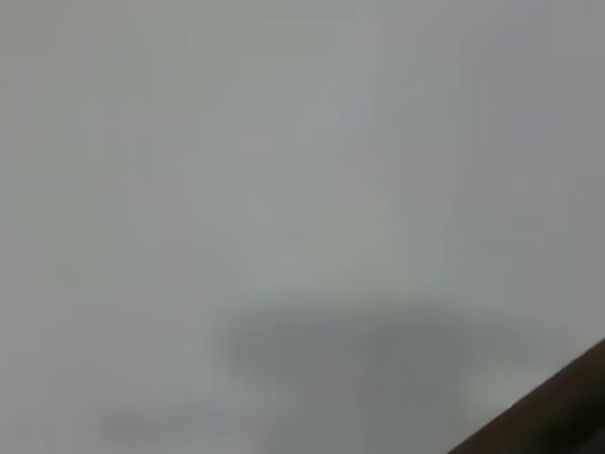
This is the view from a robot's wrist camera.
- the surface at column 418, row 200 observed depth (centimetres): 45.7
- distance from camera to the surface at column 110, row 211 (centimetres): 45.1
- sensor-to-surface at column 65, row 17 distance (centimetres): 45.9
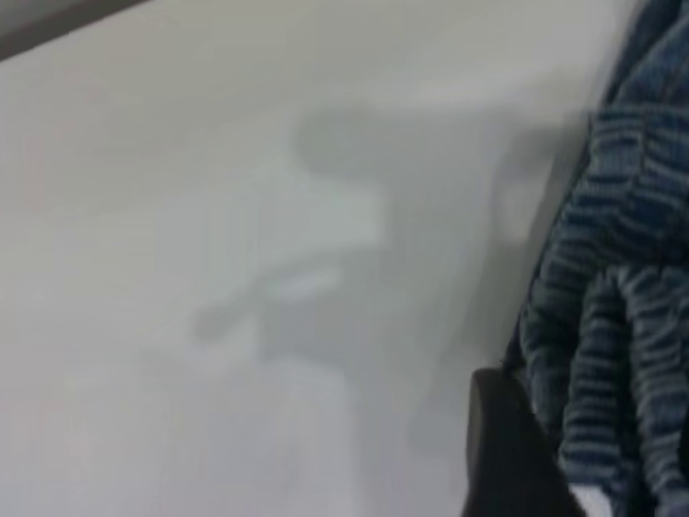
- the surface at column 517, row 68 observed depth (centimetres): 25.9
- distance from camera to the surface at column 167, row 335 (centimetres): 26.1
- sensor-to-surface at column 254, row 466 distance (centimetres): 25.7
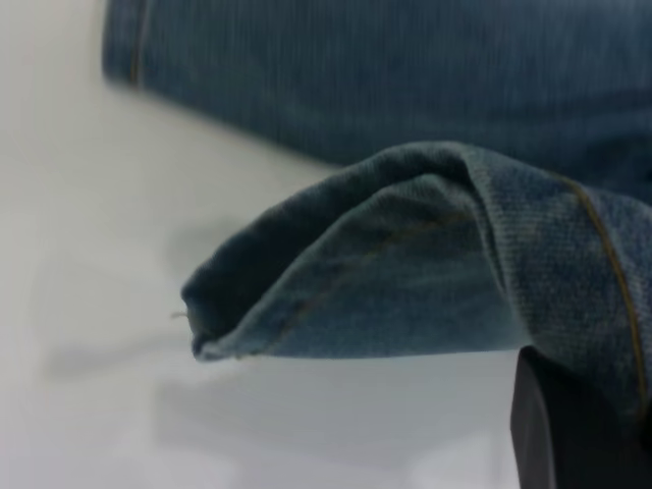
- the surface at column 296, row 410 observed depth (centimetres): 25.8
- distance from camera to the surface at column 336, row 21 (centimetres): 26.1
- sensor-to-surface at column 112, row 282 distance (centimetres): 25.3
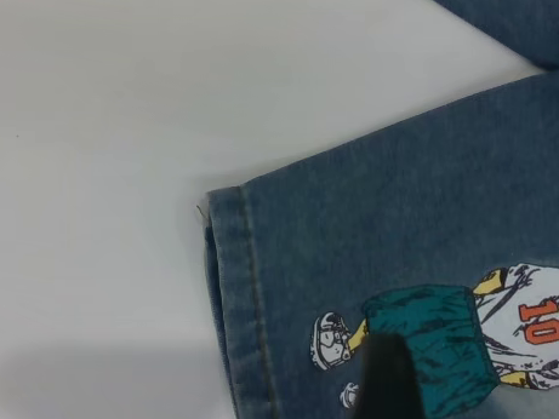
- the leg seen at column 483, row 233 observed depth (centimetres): 36.7
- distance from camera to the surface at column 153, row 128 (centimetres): 34.3
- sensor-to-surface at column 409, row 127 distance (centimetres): 37.4
